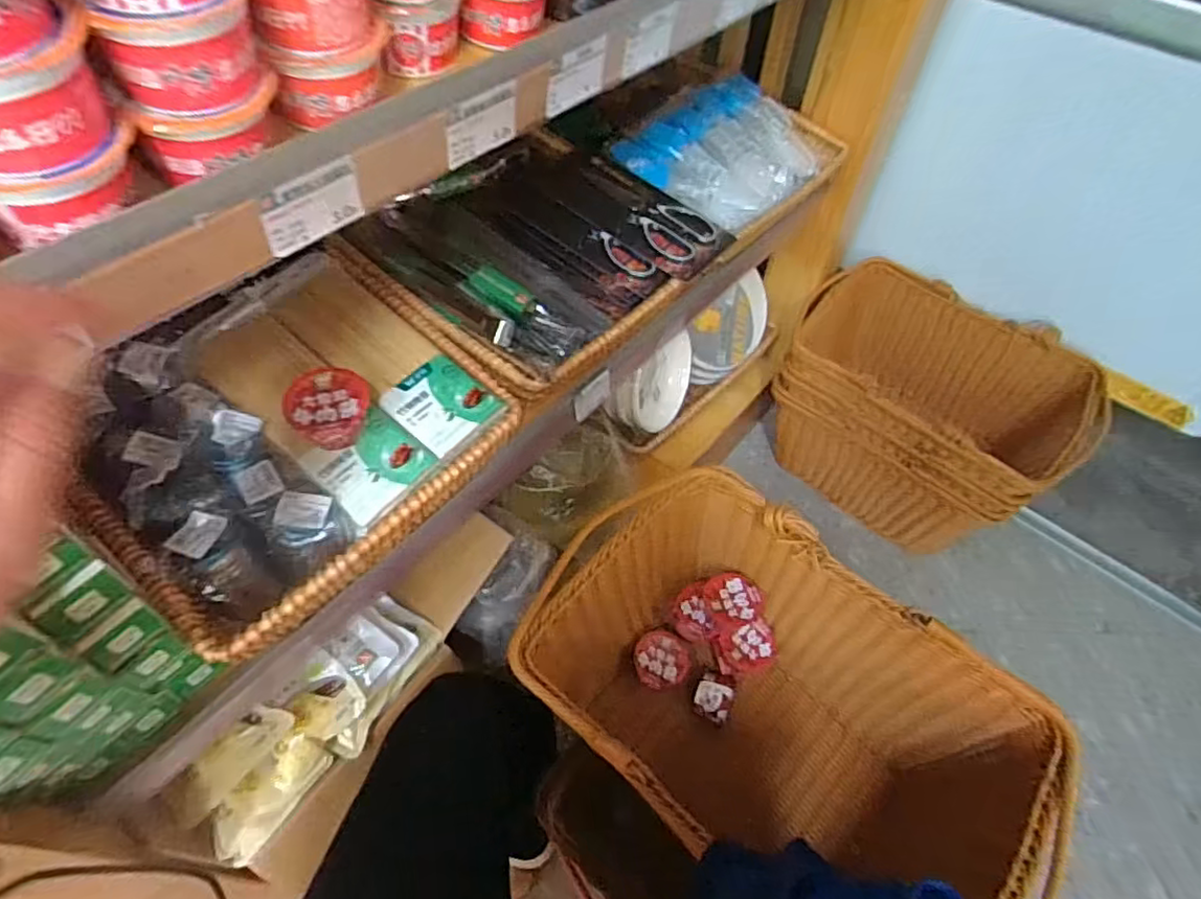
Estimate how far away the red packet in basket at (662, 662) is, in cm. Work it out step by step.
Endpoints: (659, 628), (659, 689)
Real size ~ 7.9 cm
Size in the image = 689 - 628 = 61 px
Focal length ~ 660 px
Depth = focal length * real size / size in the image = 660 * 7.9 / 61 = 85.5 cm
